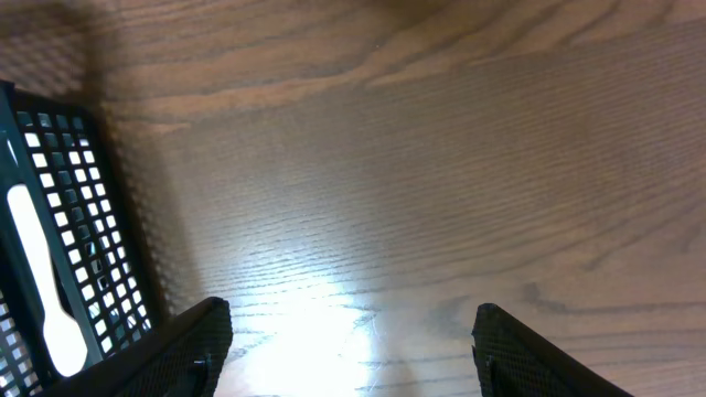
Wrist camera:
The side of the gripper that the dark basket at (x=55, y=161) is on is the left.
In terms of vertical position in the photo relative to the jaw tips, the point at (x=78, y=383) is further down.
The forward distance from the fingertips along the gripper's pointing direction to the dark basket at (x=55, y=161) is 14cm.
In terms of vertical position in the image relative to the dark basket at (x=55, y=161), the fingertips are further down.
